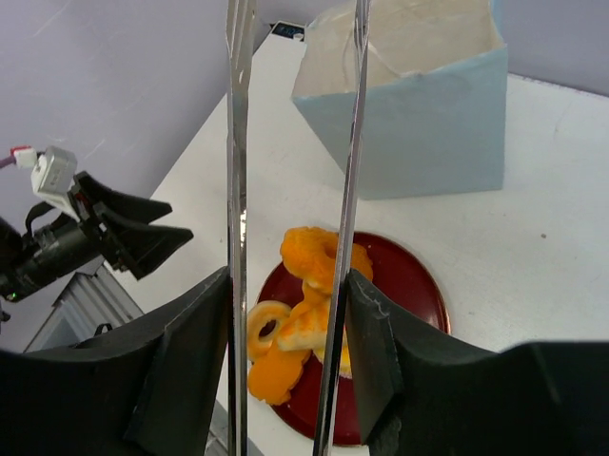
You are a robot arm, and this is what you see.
Keeping the gripper fixed, which way in the image must the pale blue paper bag seen at (x=434, y=128) be moved to line up with it: left or right? -> Left
Tell me whether the plate seen at (x=404, y=280) needs to go down or up in the image to reach the pale blue paper bag seen at (x=434, y=128). -> Up
Can you tell me which way the gripper should slide sideways to avoid the plate seen at (x=404, y=280)? -> Left
